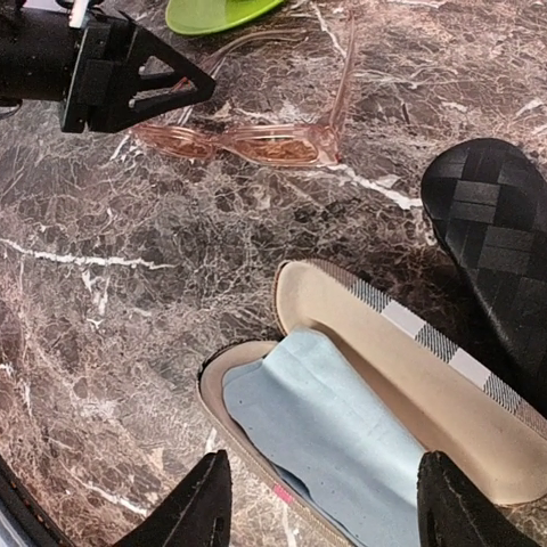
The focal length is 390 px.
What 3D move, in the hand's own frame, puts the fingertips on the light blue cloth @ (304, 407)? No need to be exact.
10 mm left / 50 mm down / 75 mm forward
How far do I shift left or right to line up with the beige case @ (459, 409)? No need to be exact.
55 mm right
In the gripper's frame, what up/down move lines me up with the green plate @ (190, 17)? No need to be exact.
178 mm up
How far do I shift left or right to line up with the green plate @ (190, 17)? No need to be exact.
128 mm left
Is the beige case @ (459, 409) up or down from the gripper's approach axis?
down
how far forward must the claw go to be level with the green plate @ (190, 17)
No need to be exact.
317 mm
